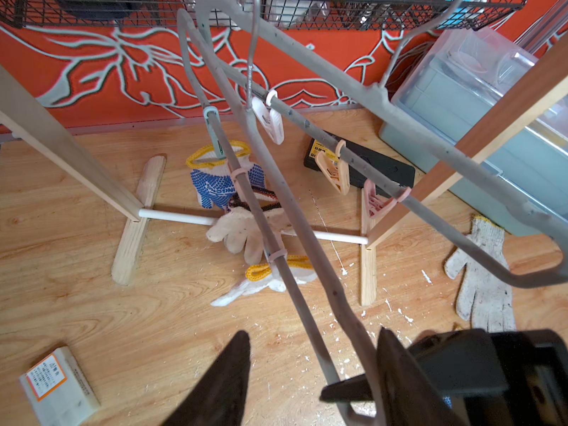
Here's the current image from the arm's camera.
Suppose the wooden rack at pixel (x=58, y=136) moved straight down the image without any sideways drift. Would it end up in the left half of the frame?
Answer: yes
Should someone push the off-white glove at pixel (x=241, y=230) leftward, as the camera sees it, to bring it within the gripper's reach?
Answer: no
